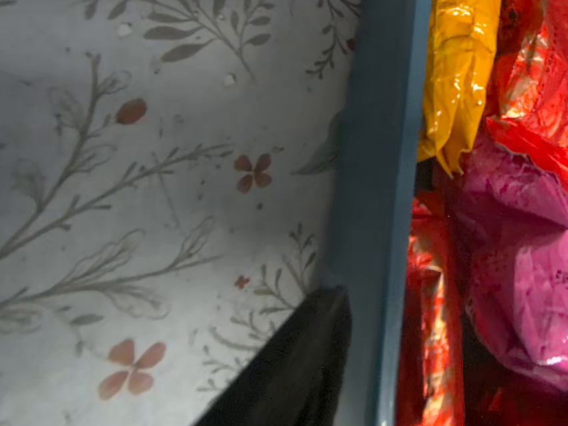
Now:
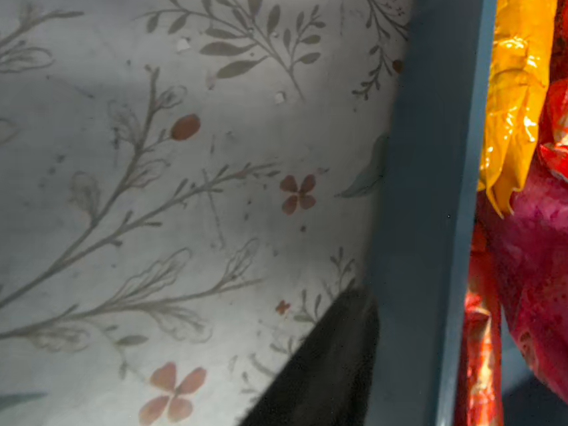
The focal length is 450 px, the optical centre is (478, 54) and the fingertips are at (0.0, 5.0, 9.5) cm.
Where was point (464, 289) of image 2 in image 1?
[405, 249]
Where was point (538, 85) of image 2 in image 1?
[485, 51]
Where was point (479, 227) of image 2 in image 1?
[435, 194]
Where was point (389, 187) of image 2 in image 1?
[345, 163]
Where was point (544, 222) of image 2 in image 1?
[494, 195]
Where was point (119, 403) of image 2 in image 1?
[77, 379]
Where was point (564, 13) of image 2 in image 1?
out of view
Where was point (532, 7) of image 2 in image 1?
out of view
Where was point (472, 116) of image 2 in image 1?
[410, 84]
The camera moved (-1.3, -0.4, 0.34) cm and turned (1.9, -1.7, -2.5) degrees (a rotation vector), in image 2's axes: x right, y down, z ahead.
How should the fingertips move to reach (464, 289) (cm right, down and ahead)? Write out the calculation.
Match in image 1: (405, 249)
Lens distortion: small
Corrected for the turn = (405, 249) rotated by (-1.9, 1.7, 2.5) degrees = (409, 263)
Shift in x = 409 - 464 = -55 px
Pixels from centre = 409 - 478 = -69 px
Depth = (focal length · move right - pixels from centre · move ahead) / shift = (450 · (-1.3) - (-69) · 0.34) / (-55) = (-585 - (-23.46)) / (-55) = -561.54 / (-55) = 10.2 cm
Right of the camera ≈ -0.3 cm
Down from the camera ≈ 5.0 cm
Offset = (right, down, depth) - fingertips = (-0.3, 5.0, 10.2) - (0.0, 5.0, 9.5) = (-0.3, 0.0, 0.7) cm
Would the fingertips close on that exact spot? maybe
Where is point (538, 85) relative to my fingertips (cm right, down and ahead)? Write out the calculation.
Match in image 1: (485, 51)
Lens distortion: small
Corrected for the turn = (485, 51) rotated by (-1.9, 1.7, 2.5) degrees = (498, 67)
Shift in x = 498 - 538 = -40 px
Pixels from centre = 498 - 478 = 20 px
Depth = (focal length · move right - pixels from centre · move ahead) / shift = (450 · (-1.3) - 20 · 0.34) / (-40) = (-585 - 6.8) / (-40) = -591.8 / (-40) = 14.8 cm
Right of the camera = (x - centre x) · depth / focal length = (538 - 478) · 14.8 / 450 = 2.0 cm
Down from the camera = (y - centre y) · depth / focal length = (85 - 54) · 14.8 / 450 = 1.0 cm
Offset = (right, down, depth) - fingertips = (2.0, 1.0, 14.8) - (0.0, 5.0, 9.5) = (2.0, -4.0, 5.3) cm
Would the fingertips close on that exact spot? no
